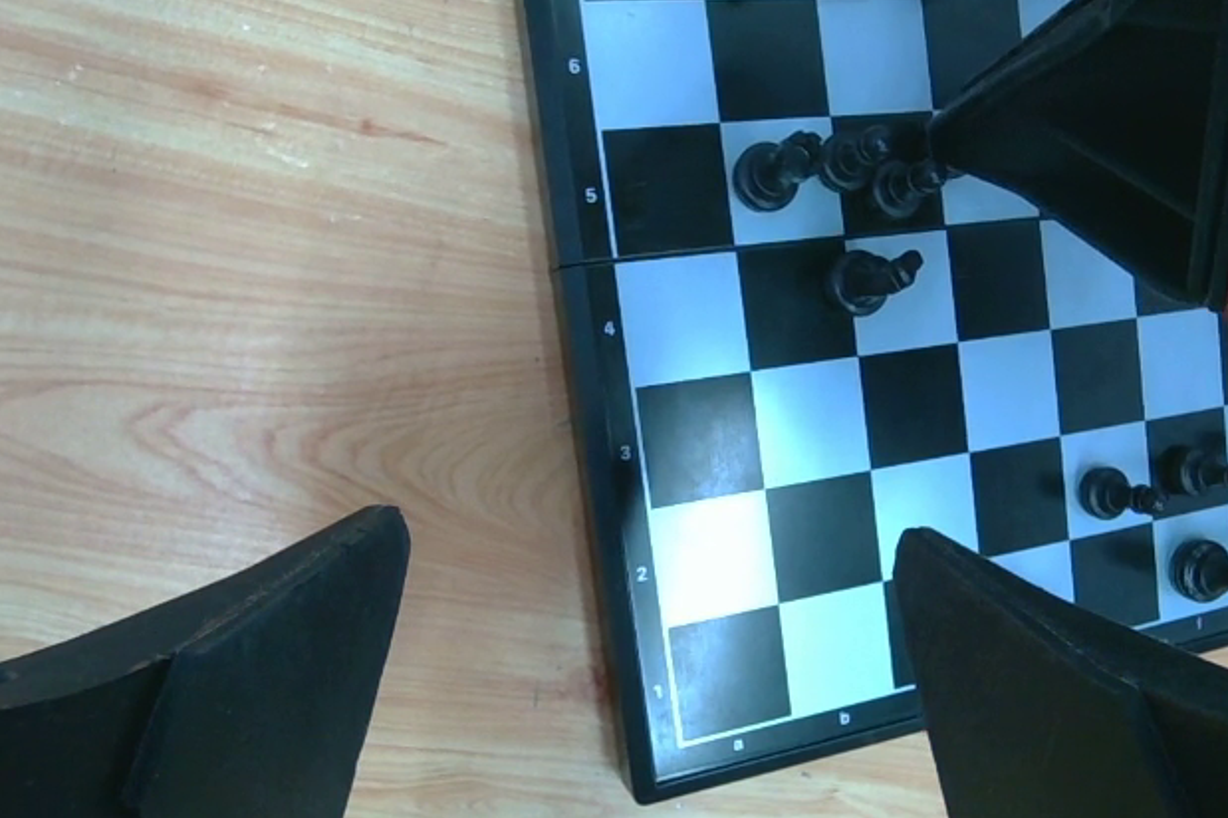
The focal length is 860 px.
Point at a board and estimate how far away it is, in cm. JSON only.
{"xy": [794, 429], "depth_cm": 23.0}
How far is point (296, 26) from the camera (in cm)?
20.8
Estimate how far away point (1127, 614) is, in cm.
26.1
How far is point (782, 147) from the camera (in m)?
0.219
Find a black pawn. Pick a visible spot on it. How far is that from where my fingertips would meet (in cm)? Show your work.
Where the fingertips would meet: at (645, 536), depth: about 14.9 cm
Black pawn: at (1109, 495), depth: about 25.0 cm
Ahead = object depth - fingertip depth = 25.0 - 14.9 = 10.1 cm
Right of the fingertips: about 13.6 cm
Down from the fingertips: about 0.1 cm
Straight-line distance = sqrt(ahead^2 + right^2 + down^2) = sqrt(10.1^2 + 13.6^2 + 0.1^2) = 16.9 cm
